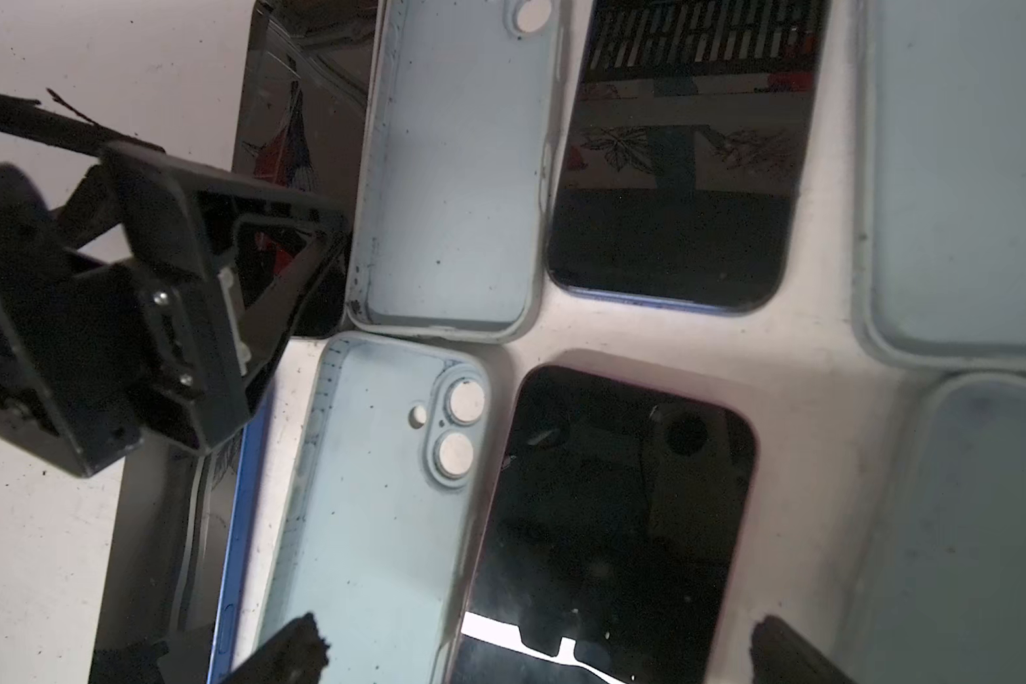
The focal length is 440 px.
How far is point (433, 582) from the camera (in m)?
0.151
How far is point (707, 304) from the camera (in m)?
0.130
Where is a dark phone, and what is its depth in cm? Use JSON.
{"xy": [693, 107], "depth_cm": 13.7}
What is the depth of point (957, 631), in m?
0.108
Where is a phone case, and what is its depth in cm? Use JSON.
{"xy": [370, 566], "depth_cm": 15.9}
